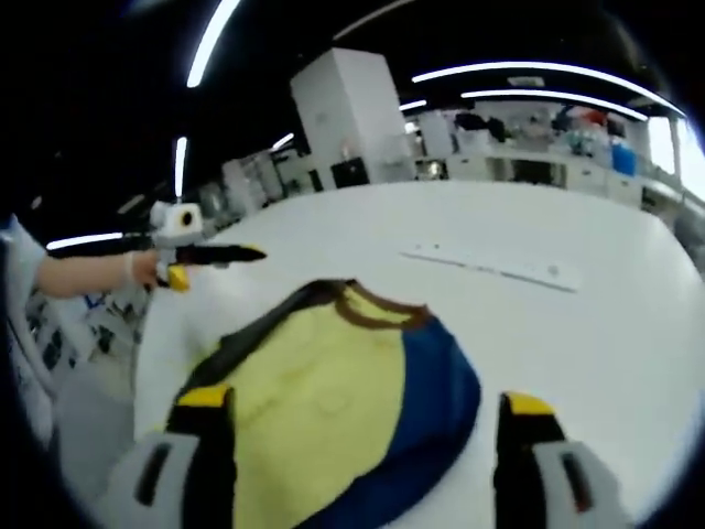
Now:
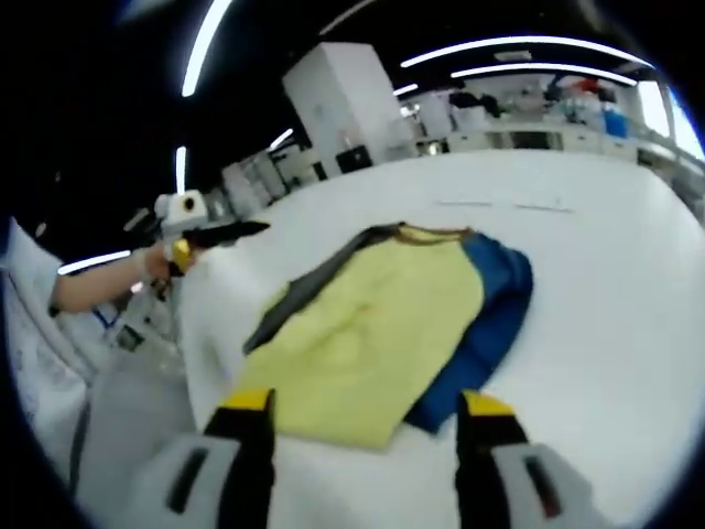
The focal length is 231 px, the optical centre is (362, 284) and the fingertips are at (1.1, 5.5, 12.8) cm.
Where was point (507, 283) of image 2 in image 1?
[439, 415]
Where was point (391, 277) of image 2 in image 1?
[317, 364]
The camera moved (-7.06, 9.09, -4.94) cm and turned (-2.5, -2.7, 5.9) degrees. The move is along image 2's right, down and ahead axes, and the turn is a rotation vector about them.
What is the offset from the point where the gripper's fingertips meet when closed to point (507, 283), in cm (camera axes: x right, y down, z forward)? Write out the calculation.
Same point in image 1: (439, 415)
Lens distortion: too large to triangulate
Depth by eye ≈ 18.6 cm
Right of the camera ≈ 13.5 cm
Down from the camera ≈ -0.1 cm
Offset = (right, down, depth) - fingertips = (13.5, -0.1, 18.6) - (1.1, 5.5, 12.8) = (12.4, -5.6, 5.8) cm
Is that point where the fingertips would close? no
